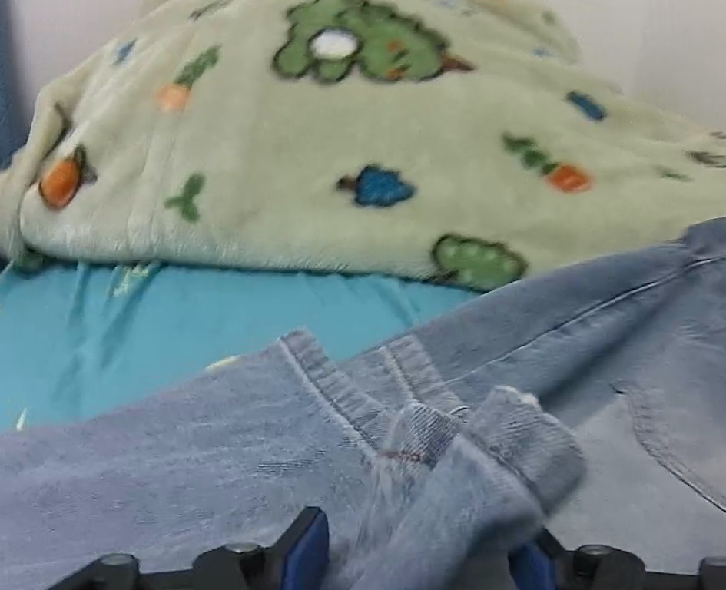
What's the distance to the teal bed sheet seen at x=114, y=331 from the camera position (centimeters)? Roughly 39 centimeters.
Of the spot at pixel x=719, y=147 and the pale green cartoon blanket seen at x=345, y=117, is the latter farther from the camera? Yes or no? No
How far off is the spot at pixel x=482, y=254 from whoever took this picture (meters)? Close to 0.41 meters.
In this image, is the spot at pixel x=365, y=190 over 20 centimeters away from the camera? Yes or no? Yes
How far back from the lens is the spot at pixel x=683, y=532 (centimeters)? Maybe 19 centimeters.
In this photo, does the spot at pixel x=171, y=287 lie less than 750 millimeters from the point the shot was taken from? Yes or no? Yes
